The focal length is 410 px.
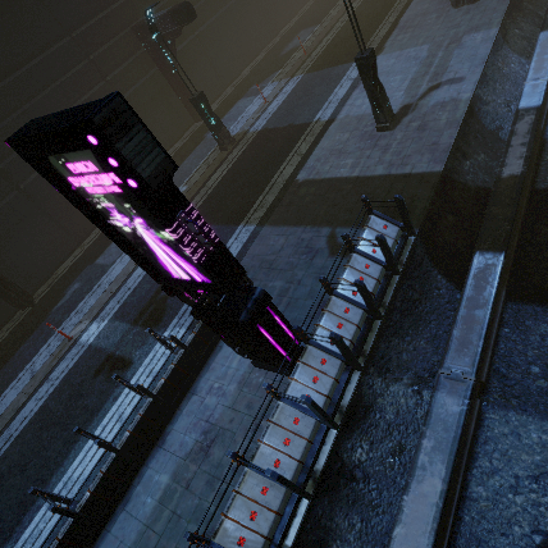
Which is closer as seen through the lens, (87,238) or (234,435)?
(234,435)

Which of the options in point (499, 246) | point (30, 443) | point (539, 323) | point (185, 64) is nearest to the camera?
point (539, 323)

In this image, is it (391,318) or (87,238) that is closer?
(391,318)

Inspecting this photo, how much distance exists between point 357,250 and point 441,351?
281cm

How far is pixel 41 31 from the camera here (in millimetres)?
16851

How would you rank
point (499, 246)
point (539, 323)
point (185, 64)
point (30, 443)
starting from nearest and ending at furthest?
1. point (539, 323)
2. point (499, 246)
3. point (30, 443)
4. point (185, 64)

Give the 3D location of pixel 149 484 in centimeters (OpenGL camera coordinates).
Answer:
(-247, -427, -877)

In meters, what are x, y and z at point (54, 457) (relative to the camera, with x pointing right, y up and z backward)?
(-5.21, -4.43, -10.69)

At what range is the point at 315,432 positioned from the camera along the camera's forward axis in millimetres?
7375

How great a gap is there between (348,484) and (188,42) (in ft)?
71.8

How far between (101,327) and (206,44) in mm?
16624

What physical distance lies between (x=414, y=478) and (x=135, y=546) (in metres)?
5.32

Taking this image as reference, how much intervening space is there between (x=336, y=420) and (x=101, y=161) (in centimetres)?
568

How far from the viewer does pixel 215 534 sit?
6.60 meters

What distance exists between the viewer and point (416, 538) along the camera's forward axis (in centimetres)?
608

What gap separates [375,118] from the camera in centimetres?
1283

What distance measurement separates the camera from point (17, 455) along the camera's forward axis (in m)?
11.4

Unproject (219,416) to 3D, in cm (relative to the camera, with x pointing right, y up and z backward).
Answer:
(-110, -303, -897)

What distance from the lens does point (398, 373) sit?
8.21 m

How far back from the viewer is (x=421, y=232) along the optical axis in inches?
380

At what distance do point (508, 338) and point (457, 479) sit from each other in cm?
301

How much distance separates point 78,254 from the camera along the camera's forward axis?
18.0 meters

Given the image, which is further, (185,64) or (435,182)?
(185,64)
